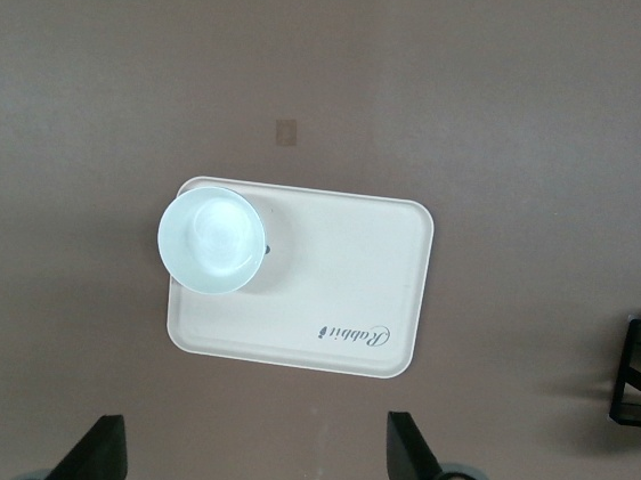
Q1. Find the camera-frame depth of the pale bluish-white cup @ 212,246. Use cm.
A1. Its depth is about 52.8 cm.

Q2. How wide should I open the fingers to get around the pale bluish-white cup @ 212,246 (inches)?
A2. My estimate is 4.7 in.

